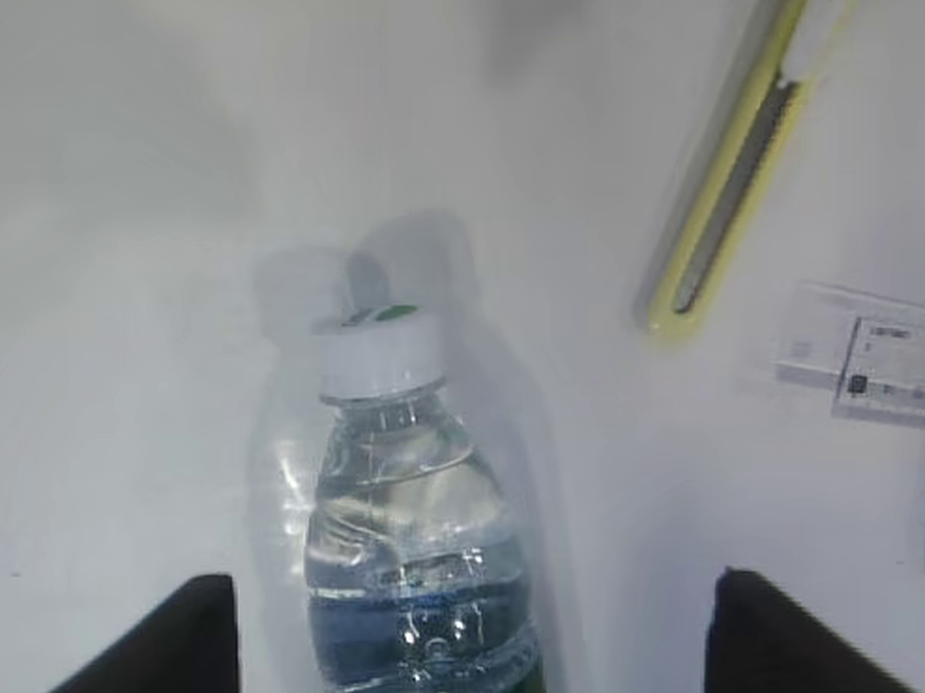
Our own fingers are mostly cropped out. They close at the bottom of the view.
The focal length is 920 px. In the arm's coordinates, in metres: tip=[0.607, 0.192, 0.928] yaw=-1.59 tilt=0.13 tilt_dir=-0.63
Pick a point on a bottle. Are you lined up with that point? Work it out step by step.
Bottle: pixel (420, 613)
Where the gripper would land: (437, 424)
Error right in the picture ~ -0.004 m
Error up in the picture ~ -0.045 m
Picture right, in the arm's axes = (cos(yaw), sin(yaw)) = (cos(-1.59), sin(-1.59)) = (-0.019, -1.000)
Picture up, in the arm's axes = (-sin(yaw), cos(yaw)) = (1.000, -0.019)
Move = error right * picture right + error up * picture up = -0.004 * (-0.019, -1.000) + (-0.045) * (1.000, -0.019) = (-0.045, 0.005) m
Goal = tip + move = (0.607, 0.192) + (-0.045, 0.005) = (0.562, 0.197) m
Distance to move = sqrt((-0.045)**2 + 0.005**2) = 0.045 m
Lined up (within 0.02 m)? 0.045 >= 0.02, so no
